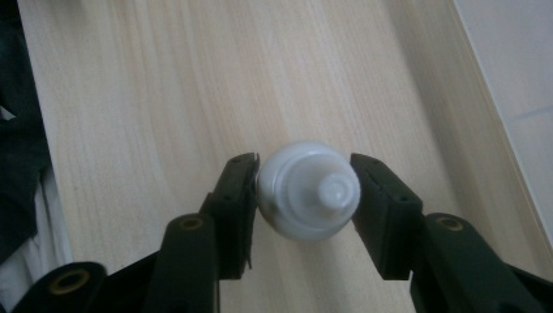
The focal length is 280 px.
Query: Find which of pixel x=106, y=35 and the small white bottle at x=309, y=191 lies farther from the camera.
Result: pixel x=106, y=35
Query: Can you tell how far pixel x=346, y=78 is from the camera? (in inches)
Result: 5.5 inches
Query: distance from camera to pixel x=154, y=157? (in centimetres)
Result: 13.3 centimetres
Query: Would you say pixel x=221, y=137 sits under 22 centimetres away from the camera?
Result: yes
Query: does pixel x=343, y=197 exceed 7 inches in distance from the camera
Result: no
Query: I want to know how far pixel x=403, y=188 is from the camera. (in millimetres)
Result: 78 millimetres
